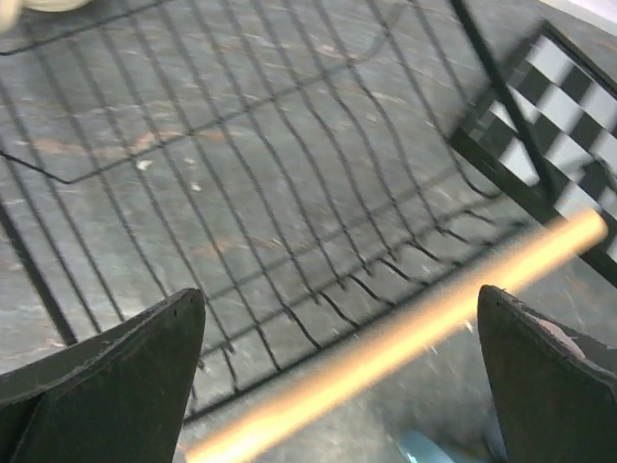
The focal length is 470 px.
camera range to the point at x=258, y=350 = 414 mm.
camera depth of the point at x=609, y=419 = 71 mm.
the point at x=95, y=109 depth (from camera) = 423 mm.
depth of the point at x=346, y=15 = 471 mm.
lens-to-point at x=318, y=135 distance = 449 mm.
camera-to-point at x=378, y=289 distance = 437 mm.
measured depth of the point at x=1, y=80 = 415 mm.
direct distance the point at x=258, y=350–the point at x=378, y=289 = 122 mm.
